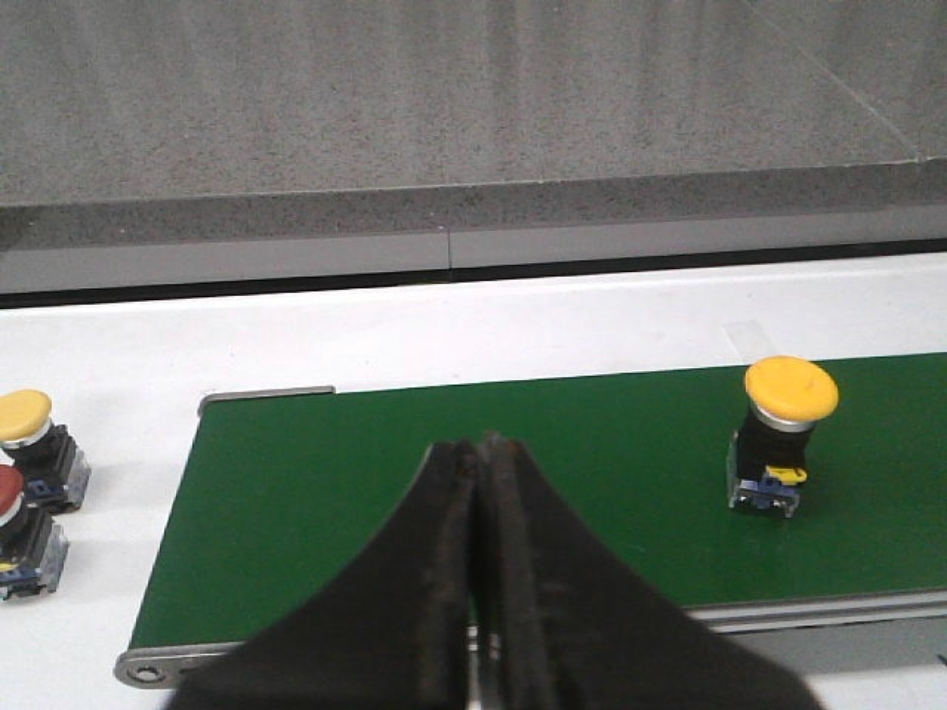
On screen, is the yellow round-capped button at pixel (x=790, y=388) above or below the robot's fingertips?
above

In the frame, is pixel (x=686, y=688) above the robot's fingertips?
nope

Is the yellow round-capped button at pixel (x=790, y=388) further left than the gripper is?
nope

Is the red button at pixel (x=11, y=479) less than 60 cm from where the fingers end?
yep

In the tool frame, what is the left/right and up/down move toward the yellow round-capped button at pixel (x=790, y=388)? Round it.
right by 15 cm; down by 7 cm

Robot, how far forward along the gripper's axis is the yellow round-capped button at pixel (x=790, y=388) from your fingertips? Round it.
20 cm

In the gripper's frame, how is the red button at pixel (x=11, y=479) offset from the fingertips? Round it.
left by 24 cm; down by 14 cm; forward by 23 cm

